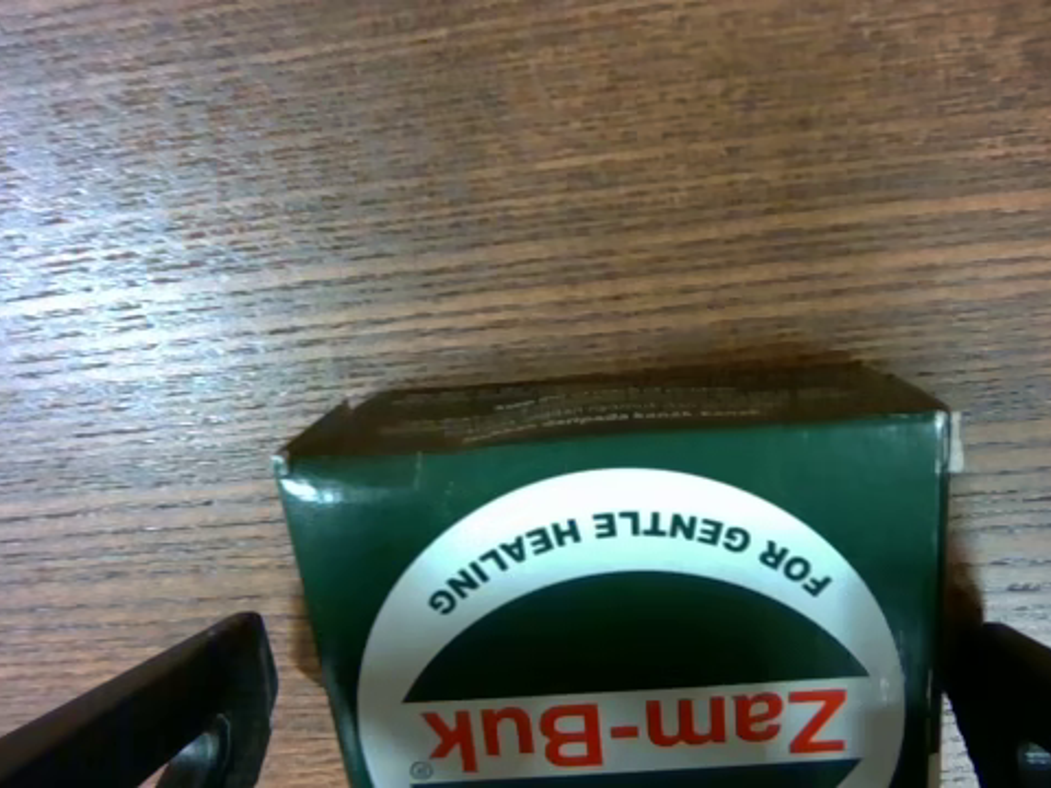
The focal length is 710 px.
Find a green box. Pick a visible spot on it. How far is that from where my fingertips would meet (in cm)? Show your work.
Where the fingertips would meet: at (629, 652), depth ≈ 9.5 cm
Green box: at (620, 561), depth ≈ 6.8 cm
Ahead = object depth - fingertip depth = 6.8 - 9.5 = -2.7 cm
Right of the fingertips ≈ -0.1 cm
Down from the fingertips ≈ -1.9 cm
Straight-line distance = sqrt(ahead^2 + right^2 + down^2) = sqrt((-2.7)^2 + (-0.1)^2 + (-1.9)^2) = 3.3 cm
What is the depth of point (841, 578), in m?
0.068
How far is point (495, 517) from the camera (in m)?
0.067
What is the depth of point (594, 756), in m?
0.073
